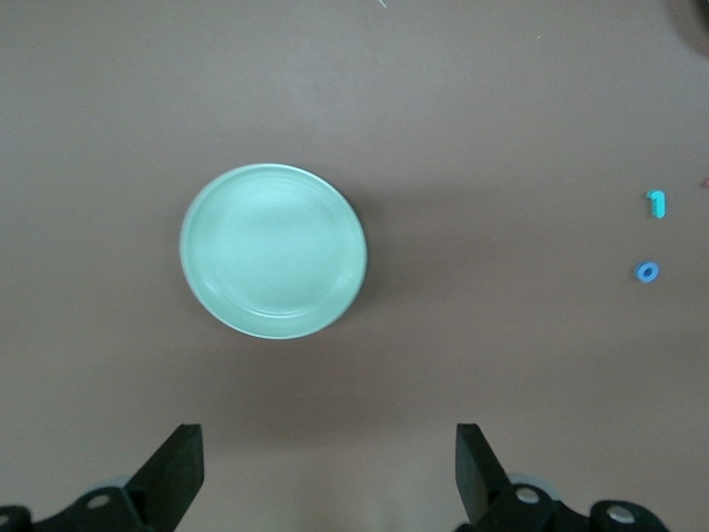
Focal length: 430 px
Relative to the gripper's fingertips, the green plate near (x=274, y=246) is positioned 3.3 inches left, 2.4 inches up and 12.9 inches forward.
